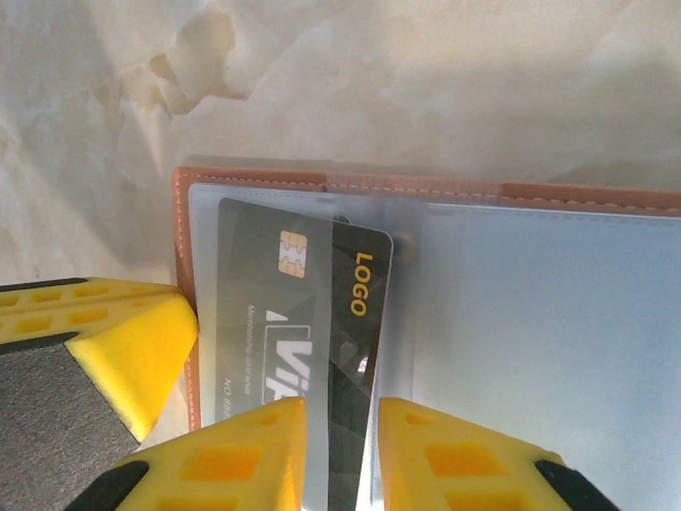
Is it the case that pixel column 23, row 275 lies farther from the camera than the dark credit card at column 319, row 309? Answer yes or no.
yes
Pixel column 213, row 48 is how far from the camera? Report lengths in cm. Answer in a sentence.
The photo places pixel column 213, row 48 at a depth of 12.4 cm.
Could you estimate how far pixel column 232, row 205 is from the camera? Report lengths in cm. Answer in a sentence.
The camera sees pixel column 232, row 205 at a depth of 11.6 cm.
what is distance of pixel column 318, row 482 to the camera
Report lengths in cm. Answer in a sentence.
Pixel column 318, row 482 appears at a camera distance of 11.5 cm.
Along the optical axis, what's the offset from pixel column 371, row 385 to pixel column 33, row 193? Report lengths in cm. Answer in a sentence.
Pixel column 33, row 193 is farther from the camera than pixel column 371, row 385 by 10.0 cm.
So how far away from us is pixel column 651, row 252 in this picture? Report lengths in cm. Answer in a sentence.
Along the camera's viewing axis, pixel column 651, row 252 is 6.9 cm out.
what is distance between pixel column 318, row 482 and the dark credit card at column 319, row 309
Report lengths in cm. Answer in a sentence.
The actual distance between pixel column 318, row 482 and the dark credit card at column 319, row 309 is close to 5.0 cm.
